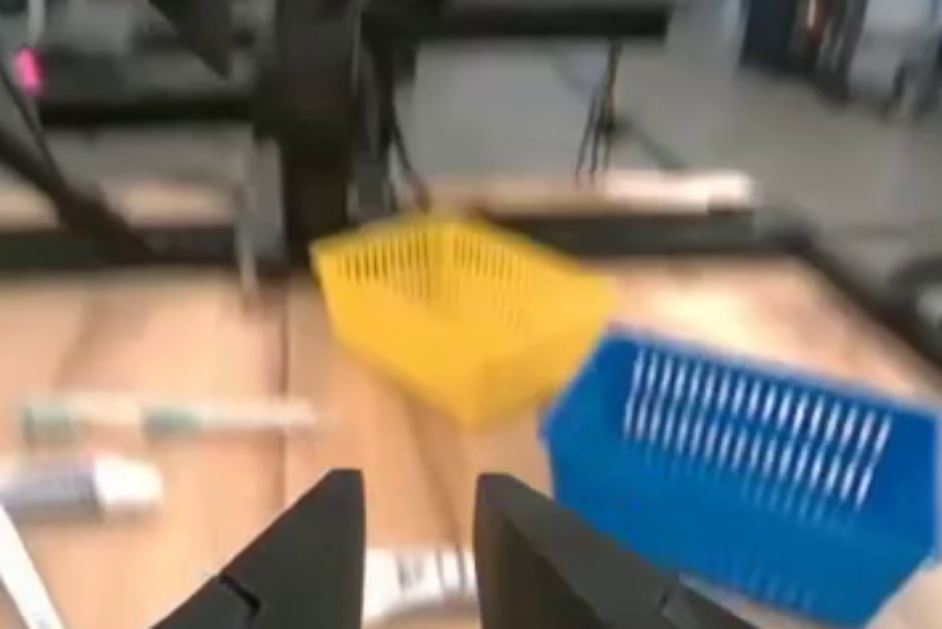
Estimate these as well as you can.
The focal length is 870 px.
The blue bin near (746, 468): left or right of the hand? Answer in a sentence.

Measured against the claw, the blue bin near (746, 468) lies right.

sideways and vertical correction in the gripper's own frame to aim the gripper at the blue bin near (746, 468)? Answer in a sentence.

Aligning the claw with the blue bin near (746, 468) in the gripper's frame takes 0.182 metres right and 0.147 metres down.

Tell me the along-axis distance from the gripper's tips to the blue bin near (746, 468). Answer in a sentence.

The axial distance from the jaws to the blue bin near (746, 468) is 0.281 metres.

